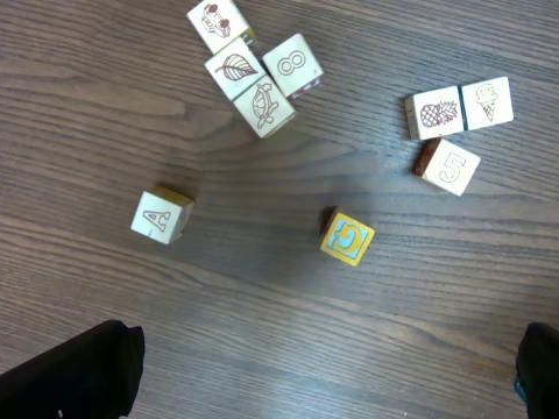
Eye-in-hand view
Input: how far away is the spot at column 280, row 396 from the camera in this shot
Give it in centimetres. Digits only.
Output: 32.3
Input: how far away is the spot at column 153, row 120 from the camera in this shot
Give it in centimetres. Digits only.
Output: 29.6
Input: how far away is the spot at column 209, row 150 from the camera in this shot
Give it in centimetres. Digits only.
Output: 29.4
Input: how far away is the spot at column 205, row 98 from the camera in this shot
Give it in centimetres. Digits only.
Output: 28.8
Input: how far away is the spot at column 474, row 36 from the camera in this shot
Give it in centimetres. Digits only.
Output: 25.7
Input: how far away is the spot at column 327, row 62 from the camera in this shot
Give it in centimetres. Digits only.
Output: 27.3
